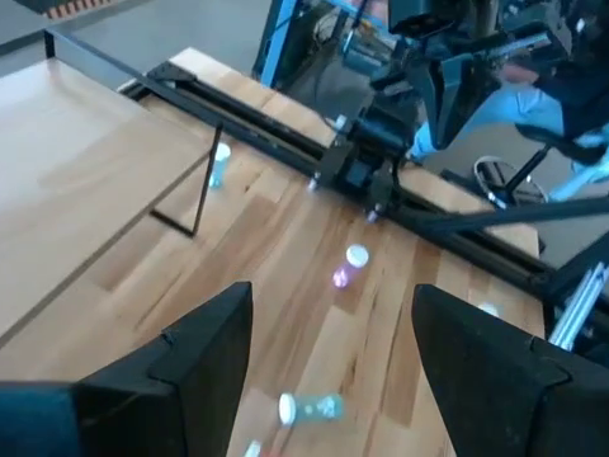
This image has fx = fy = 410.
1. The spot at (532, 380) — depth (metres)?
0.062
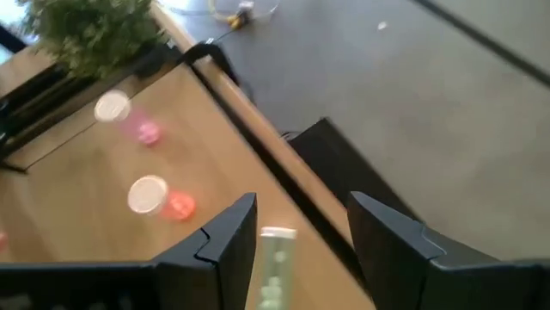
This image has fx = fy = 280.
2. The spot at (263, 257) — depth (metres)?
0.232
